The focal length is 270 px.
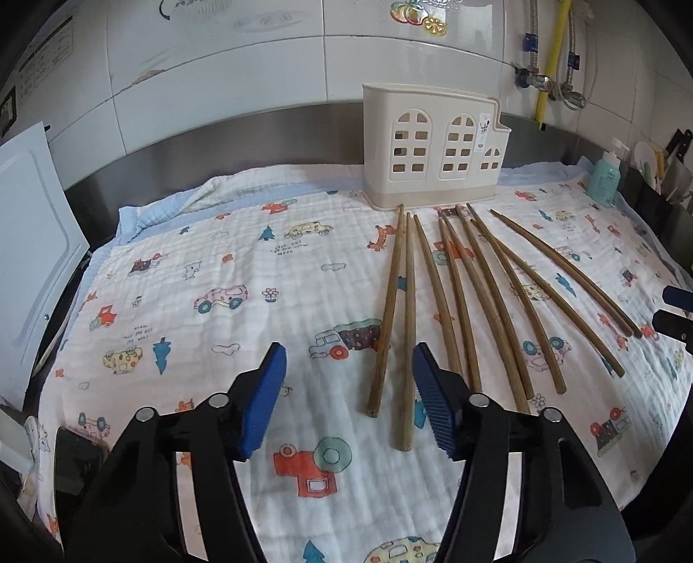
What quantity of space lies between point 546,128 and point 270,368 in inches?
25.84

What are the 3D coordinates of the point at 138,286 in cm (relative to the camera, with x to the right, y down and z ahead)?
(-22.6, 0.6, 22.1)

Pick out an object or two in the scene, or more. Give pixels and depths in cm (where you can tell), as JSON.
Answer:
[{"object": "cream utensil holder", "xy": [433, 149], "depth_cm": 25.5}, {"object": "white appliance", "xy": [30, 259]}, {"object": "cartoon-print cloth", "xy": [208, 277], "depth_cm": 22.6}]

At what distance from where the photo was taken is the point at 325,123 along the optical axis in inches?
12.81

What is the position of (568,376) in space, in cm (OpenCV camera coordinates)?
(16.5, 7.3, 14.1)

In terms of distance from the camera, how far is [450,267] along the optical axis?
22.6 centimetres

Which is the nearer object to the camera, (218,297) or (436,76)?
(218,297)

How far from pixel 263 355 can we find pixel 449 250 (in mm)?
185

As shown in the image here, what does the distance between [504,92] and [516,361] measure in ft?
1.615

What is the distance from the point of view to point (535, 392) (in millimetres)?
139

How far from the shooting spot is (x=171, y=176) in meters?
0.310

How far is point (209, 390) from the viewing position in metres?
0.149

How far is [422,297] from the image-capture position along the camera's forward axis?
0.205m

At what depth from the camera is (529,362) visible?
0.155 m

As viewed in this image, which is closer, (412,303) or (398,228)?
(412,303)

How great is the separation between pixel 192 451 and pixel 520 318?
0.738ft

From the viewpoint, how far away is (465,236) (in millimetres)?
263
